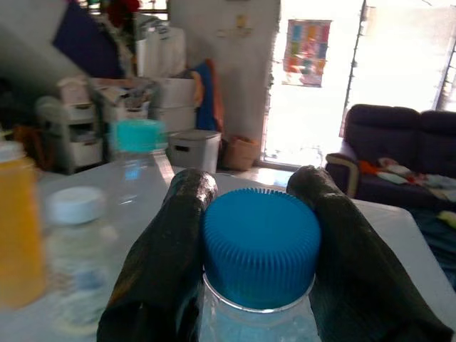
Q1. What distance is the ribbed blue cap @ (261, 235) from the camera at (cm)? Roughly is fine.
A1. about 7 cm

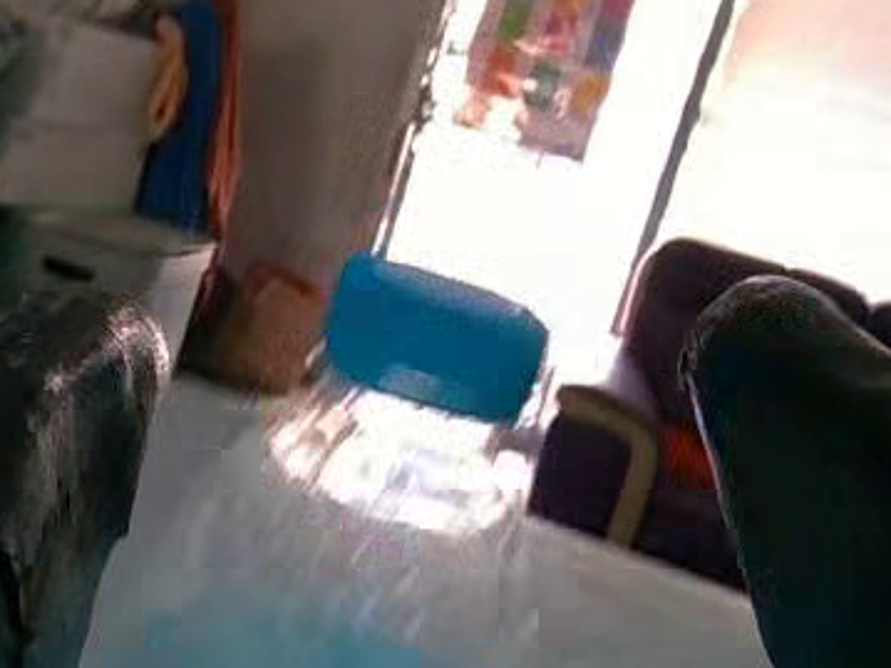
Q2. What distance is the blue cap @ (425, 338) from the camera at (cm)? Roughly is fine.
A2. about 14 cm

